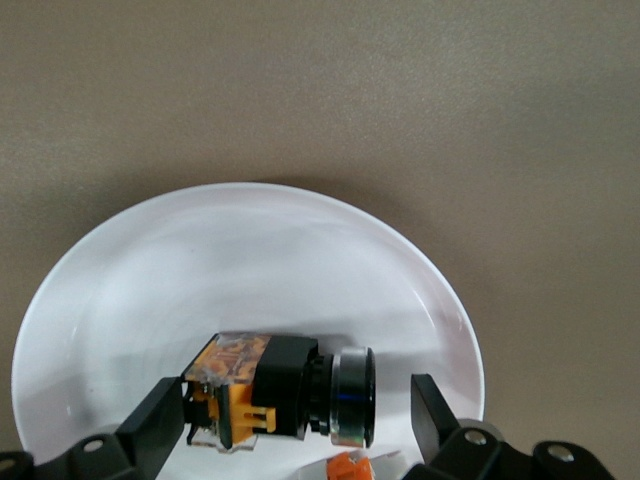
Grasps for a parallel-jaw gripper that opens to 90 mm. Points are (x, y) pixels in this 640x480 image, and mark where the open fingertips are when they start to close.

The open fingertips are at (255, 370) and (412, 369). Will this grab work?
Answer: No

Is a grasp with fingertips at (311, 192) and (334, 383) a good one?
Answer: No

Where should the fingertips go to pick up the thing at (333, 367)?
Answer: [[287, 439], [290, 295]]

